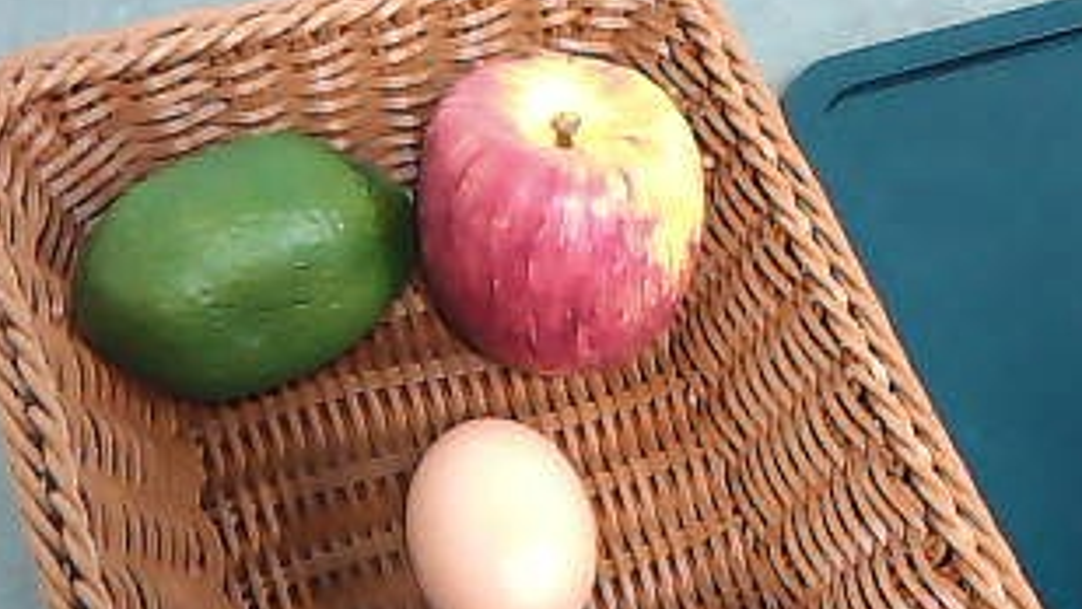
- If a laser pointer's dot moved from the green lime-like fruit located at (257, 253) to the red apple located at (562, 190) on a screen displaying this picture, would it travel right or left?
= right
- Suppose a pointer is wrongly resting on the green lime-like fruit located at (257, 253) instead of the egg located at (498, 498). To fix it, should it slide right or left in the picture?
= right
